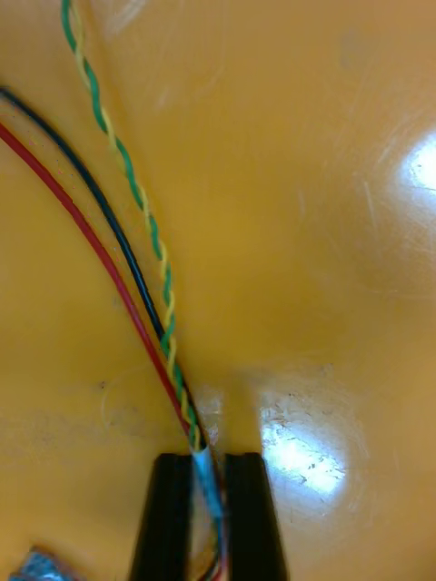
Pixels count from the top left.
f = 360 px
Please report the distance between the lens and the spot at pixel (x=316, y=189). Reply in plain English. Answer: The spot at pixel (x=316, y=189) is at a depth of 71mm.
which one is more distant the spot at pixel (x=50, y=353) or the spot at pixel (x=383, y=35)
Reply in plain English. Answer: Of the spot at pixel (x=50, y=353) and the spot at pixel (x=383, y=35), the one sitting further away is the spot at pixel (x=50, y=353).
Am I right that the spot at pixel (x=206, y=272) is closer to the camera than the spot at pixel (x=401, y=495), or not? Answer: yes
How far does the spot at pixel (x=371, y=275) lie from the point of view of this shot? Reply in plain English. Answer: The spot at pixel (x=371, y=275) has a depth from the camera of 78mm.
